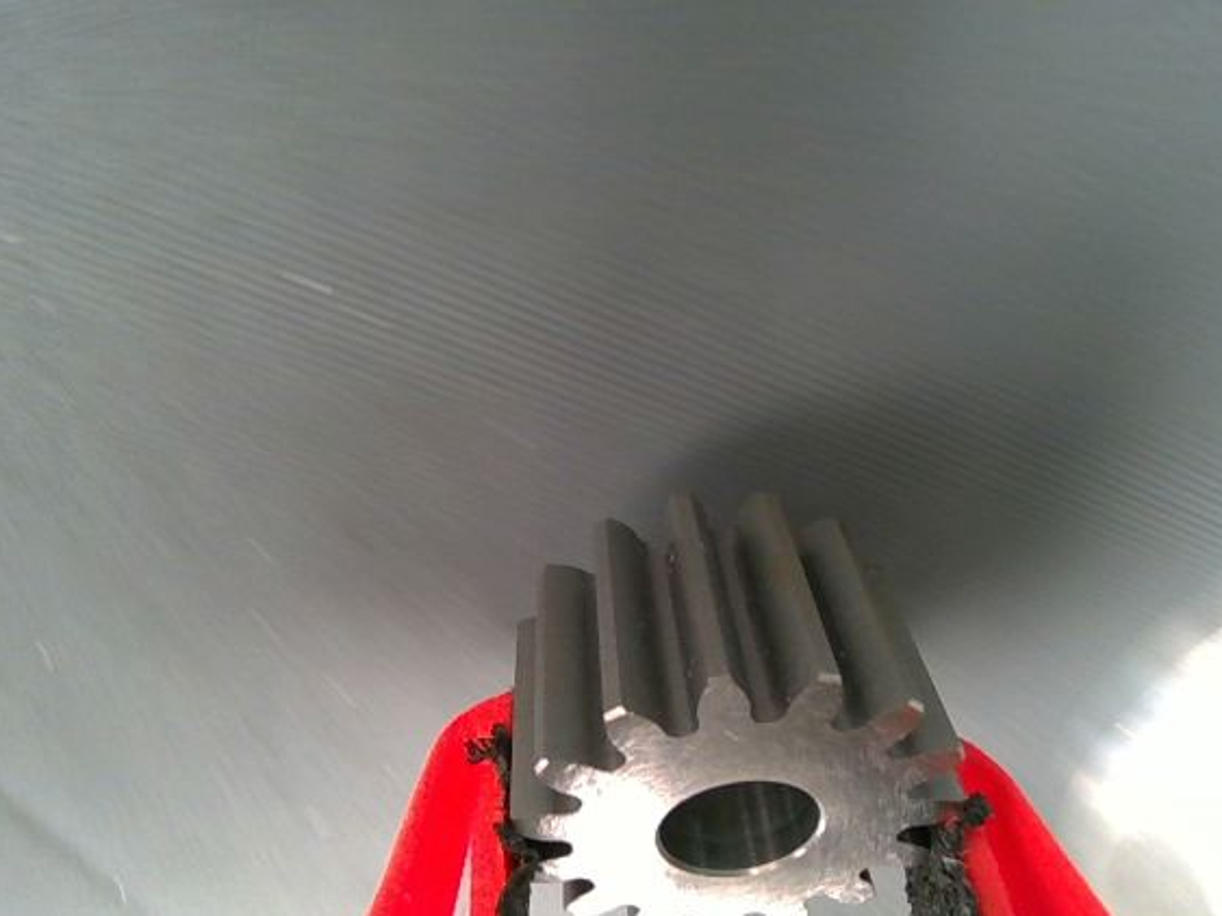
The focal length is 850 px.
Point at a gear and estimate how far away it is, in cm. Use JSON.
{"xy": [734, 736], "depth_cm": 6.9}
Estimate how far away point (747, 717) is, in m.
0.068
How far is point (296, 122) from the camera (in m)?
0.067
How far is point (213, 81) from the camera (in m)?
0.065
